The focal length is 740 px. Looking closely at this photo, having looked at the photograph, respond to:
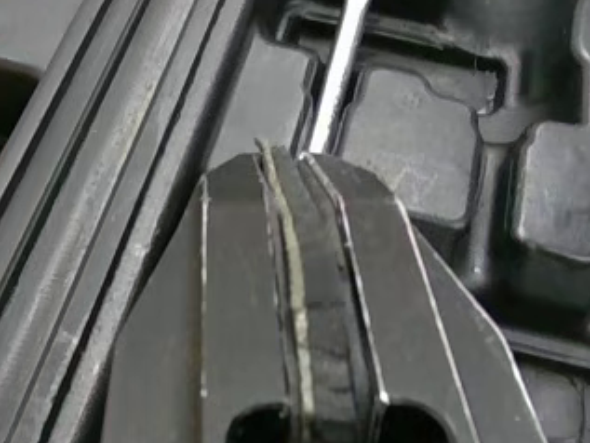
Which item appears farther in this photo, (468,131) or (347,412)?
(468,131)

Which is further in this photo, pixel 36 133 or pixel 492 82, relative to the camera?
pixel 492 82

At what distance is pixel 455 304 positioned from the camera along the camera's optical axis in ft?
0.21

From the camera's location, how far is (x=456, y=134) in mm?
114

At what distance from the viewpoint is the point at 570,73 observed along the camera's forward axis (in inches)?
4.80

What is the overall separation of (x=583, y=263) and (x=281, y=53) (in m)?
0.05

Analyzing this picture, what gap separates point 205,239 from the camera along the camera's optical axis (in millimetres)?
68

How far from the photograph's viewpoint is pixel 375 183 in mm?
78

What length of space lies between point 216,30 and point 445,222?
1.71 inches

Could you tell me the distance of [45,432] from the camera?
0.08 m

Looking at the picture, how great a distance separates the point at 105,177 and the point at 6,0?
0.136ft

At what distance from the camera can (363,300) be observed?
0.06 metres

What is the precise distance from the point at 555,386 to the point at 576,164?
0.03 meters

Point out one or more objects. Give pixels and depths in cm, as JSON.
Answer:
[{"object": "flat screwdriver", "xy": [343, 19], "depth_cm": 12.7}]

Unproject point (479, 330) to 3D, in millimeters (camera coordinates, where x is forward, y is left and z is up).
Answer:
(64, -16, -9)

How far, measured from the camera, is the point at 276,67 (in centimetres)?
11.3

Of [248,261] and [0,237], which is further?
[0,237]

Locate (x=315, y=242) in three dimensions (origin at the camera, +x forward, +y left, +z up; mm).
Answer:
(68, -2, -2)
